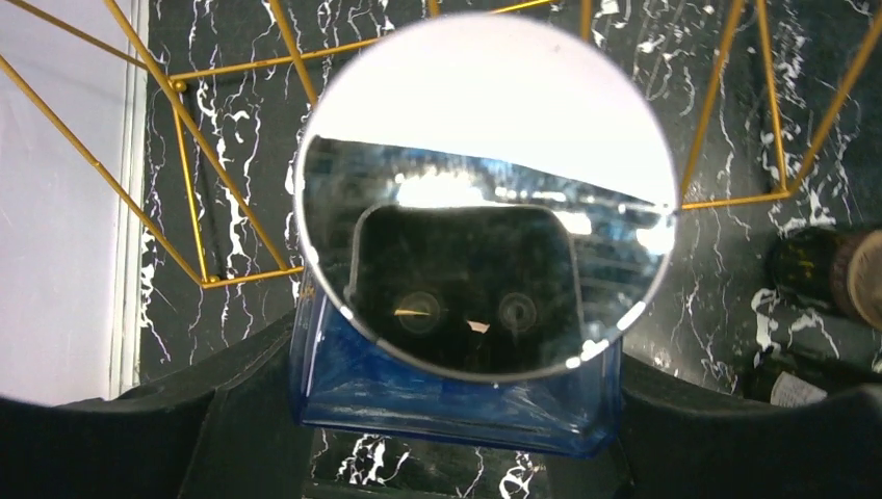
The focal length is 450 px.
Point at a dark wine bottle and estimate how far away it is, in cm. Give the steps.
Location: (825, 262)
Edge pixels: (824, 312), (828, 228)
Apparent size = √((828 - 824)² + (312 - 228)²) = 84 px
Actual size ≈ 6.1 cm
Distance from the camera = focal length × actual size / apparent size = 450 × 6.1 / 84 = 32.7 cm
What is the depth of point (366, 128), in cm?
7.6
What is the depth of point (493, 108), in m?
0.076
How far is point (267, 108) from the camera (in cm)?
41.3
